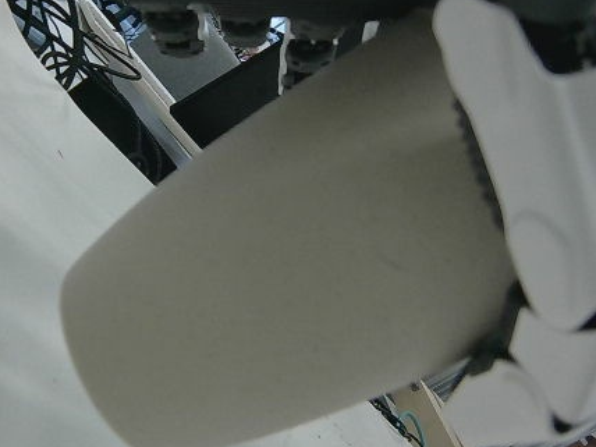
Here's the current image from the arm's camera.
- What depth would a depth sensor at the camera report for the spot at (424,230)?
- Roughly 10.6 centimetres.
- When you look at this picture and think about how far things are from the camera, which would you say is nearer, the spot at (191,378) or the spot at (508,181)?
- The spot at (508,181).
- I'm checking: the spot at (106,326) further than 20 centimetres from the camera?
- No.
- Of the spot at (410,276) and the spot at (106,158), which sits deeper in the scene?
- The spot at (106,158).
- What's the distance to the spot at (311,137) from the camera position?
- Roughly 10.9 centimetres.
- how far away is the spot at (508,181) from the spot at (191,378)
- Roughly 7.0 centimetres.
- How far is the spot at (106,326) located from the spot at (424,230)?
- Roughly 6.3 centimetres.
